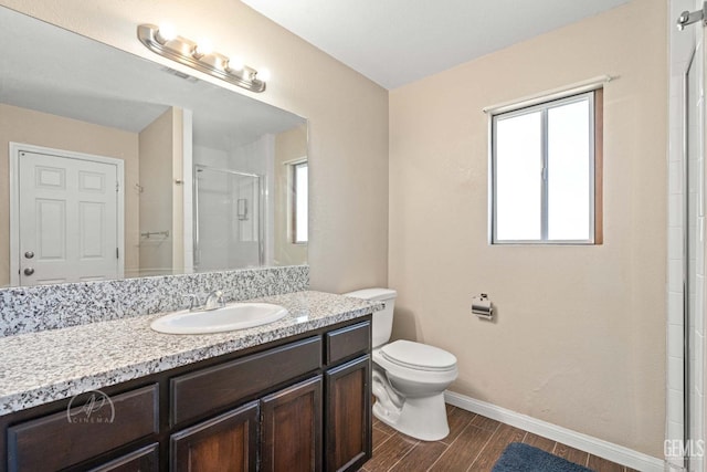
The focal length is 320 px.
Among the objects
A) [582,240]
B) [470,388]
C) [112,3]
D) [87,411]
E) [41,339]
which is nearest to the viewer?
[87,411]

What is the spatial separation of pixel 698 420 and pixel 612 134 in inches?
53.6

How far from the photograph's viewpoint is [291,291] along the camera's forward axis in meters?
1.94

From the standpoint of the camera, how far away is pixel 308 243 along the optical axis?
2.08 meters

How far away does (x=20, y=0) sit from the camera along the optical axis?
44.6 inches

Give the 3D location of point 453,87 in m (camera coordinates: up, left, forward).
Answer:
(1.06, -0.72, 2.33)

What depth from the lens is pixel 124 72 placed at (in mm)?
1348

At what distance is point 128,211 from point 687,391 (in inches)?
97.9

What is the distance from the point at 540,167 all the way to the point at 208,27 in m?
2.04

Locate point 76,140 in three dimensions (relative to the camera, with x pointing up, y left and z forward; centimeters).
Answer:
(36, 106, 124)

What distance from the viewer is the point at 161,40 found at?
1.42 m

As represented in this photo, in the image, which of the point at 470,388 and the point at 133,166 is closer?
the point at 133,166

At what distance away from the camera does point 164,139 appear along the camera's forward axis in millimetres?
1478

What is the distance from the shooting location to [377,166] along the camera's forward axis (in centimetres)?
260

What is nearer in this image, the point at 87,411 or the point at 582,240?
the point at 87,411

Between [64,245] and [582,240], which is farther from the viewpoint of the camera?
[582,240]

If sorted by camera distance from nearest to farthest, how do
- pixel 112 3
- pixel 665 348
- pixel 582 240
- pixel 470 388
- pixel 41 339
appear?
pixel 41 339
pixel 112 3
pixel 665 348
pixel 582 240
pixel 470 388

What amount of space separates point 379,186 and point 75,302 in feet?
6.53

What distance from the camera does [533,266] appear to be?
201cm

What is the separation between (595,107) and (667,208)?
67 centimetres

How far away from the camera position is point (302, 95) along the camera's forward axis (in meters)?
2.04

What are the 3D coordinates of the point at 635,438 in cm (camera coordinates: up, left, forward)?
(-105, -146, 168)

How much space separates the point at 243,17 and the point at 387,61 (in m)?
0.98
